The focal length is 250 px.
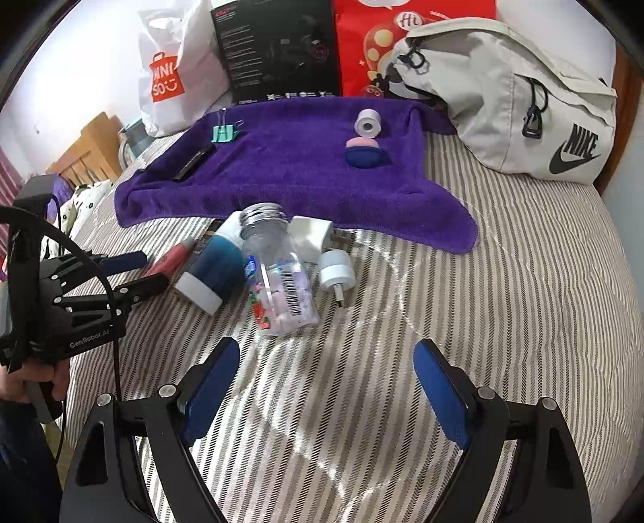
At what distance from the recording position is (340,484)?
0.103 meters

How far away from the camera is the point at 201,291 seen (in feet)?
0.485

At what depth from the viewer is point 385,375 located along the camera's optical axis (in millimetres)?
136

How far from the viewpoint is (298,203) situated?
18.0 centimetres

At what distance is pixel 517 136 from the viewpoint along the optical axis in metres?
0.169

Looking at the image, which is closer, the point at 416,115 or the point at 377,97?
the point at 416,115

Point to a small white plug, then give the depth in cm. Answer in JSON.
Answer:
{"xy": [336, 272], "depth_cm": 15.5}

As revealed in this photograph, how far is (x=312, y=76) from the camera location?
311 millimetres

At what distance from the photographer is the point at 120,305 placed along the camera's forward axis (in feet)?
0.441

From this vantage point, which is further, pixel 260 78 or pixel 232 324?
pixel 260 78

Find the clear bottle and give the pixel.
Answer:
(277,282)

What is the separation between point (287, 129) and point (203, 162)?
124mm

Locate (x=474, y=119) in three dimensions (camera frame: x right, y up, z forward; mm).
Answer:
(166, 173, 202)

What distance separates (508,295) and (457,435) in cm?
13.5

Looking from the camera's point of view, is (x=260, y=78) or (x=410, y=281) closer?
(x=410, y=281)

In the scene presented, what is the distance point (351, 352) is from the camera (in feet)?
0.479

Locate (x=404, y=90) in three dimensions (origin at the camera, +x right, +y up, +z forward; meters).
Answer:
(0.113, 0.268, 0.278)

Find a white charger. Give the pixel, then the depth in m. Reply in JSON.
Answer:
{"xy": [309, 237], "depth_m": 0.171}

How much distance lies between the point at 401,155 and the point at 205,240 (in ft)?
0.710

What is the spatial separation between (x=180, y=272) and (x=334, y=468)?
19.5cm
